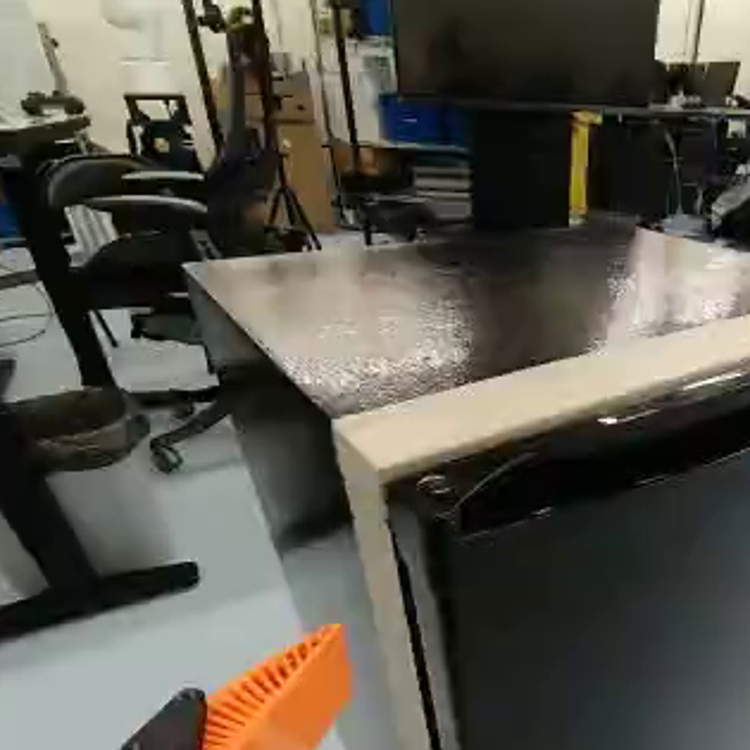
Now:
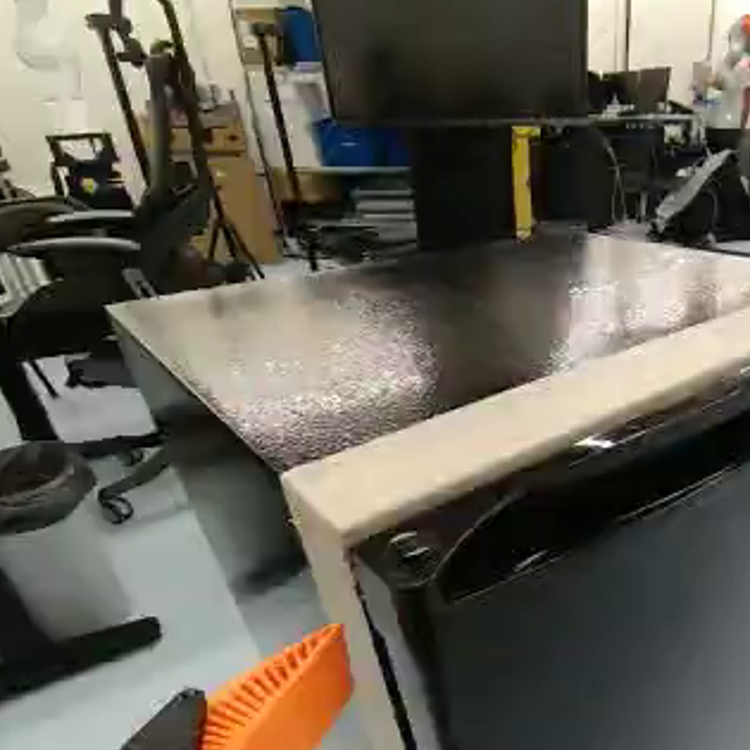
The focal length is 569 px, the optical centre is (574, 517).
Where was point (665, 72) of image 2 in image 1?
[733, 66]
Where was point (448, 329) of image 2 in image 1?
[490, 308]
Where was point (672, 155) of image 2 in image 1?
[733, 151]
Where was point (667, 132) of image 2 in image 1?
[731, 127]
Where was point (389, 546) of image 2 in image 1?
[419, 484]
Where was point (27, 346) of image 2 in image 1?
[94, 296]
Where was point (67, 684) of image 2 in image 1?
[109, 617]
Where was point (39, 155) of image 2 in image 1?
[116, 113]
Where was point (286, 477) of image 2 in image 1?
[336, 424]
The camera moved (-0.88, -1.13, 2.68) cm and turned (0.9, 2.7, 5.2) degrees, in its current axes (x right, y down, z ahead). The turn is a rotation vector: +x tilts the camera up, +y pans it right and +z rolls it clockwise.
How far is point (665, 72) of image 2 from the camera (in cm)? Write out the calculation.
Match in image 1: (733, 66)
Lens distortion: too large to triangulate
Depth ≈ 628.7 cm
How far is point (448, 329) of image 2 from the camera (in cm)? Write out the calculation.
Match in image 1: (490, 308)
Lens distortion: small
With the camera's turn undone = (490, 308) rotated by (-0.9, -2.7, -5.2) degrees = (445, 326)
Shift in x = 445 - 448 = -3 px, too small to triangulate
Depth ≈ 34.3 cm
